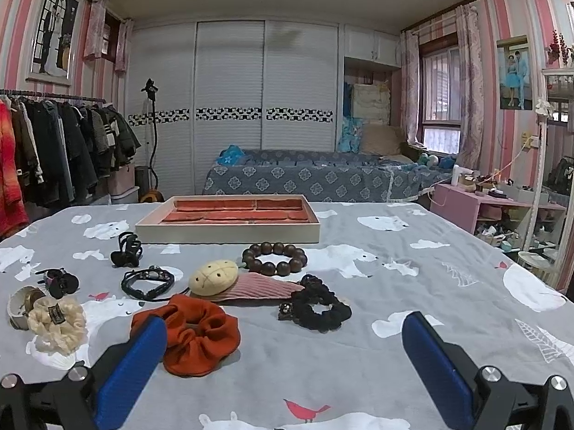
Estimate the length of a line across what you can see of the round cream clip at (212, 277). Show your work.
True span ~ 3.8 cm
Opposite edges: (205, 264), (222, 293)
Apparent span = sqrt((222 - 205)**2 + (293 - 264)**2) = 34 px
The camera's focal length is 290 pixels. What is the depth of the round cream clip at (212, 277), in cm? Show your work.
Distance = focal length * true span / apparent span = 290 * 3.8 / 34 = 32.4 cm
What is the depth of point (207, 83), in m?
3.348
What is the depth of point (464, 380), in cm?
6.1
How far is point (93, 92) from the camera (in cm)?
247.9
